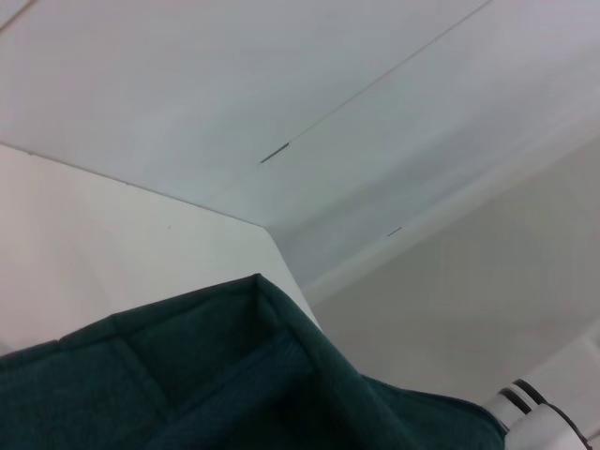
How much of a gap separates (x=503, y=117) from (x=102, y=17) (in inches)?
29.76

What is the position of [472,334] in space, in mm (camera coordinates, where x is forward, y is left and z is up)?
(1543, -477, -287)

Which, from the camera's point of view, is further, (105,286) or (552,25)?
(552,25)

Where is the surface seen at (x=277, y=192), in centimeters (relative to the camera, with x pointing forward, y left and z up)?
(81.3, 2.4, 5.0)

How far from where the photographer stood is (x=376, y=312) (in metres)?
1.61

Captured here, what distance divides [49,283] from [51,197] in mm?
92

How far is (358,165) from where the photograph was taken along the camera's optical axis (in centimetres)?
86.1

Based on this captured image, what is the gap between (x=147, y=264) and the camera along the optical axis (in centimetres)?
54.2

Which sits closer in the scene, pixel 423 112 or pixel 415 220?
pixel 423 112

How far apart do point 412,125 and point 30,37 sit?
1.826 feet

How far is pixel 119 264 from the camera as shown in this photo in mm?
501

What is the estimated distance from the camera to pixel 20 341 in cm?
35.5

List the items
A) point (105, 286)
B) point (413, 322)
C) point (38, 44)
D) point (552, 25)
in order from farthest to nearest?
point (413, 322), point (552, 25), point (105, 286), point (38, 44)

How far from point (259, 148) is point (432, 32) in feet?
0.74

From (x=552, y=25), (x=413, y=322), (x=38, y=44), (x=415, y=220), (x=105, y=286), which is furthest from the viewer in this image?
(x=413, y=322)

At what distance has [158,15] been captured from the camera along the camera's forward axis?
1.341 ft

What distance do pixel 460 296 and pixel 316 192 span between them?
0.82 m

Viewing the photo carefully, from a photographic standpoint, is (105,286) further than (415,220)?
No

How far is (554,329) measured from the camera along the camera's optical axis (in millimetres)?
1488

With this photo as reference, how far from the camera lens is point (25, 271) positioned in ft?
1.29

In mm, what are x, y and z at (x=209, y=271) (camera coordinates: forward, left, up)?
(657, 97, -51)

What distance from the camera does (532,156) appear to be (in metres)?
1.31

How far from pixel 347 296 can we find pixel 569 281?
57.8 cm
